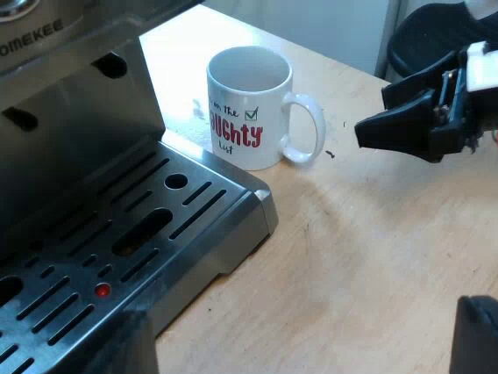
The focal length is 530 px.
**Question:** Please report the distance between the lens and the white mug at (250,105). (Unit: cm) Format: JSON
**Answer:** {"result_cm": 47.5}

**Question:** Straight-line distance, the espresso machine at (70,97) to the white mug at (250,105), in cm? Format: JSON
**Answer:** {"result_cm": 15.5}

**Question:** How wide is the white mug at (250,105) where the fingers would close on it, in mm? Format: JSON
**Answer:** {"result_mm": 103}

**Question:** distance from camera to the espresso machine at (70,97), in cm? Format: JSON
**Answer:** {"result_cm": 37.9}

